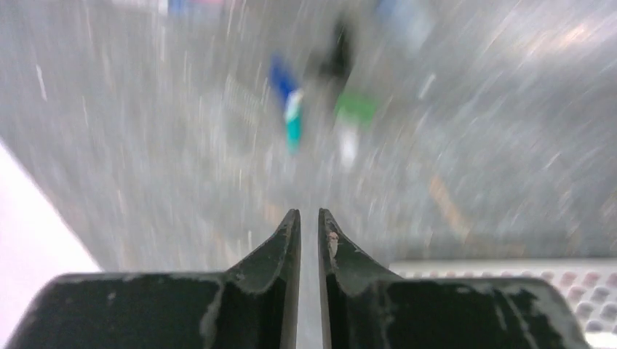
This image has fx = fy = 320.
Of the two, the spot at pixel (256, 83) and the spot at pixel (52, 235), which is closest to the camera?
the spot at pixel (256, 83)
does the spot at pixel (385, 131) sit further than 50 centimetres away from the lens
no
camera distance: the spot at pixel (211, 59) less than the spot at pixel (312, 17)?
no
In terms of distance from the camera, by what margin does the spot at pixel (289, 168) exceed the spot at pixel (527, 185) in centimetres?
5.7 centimetres
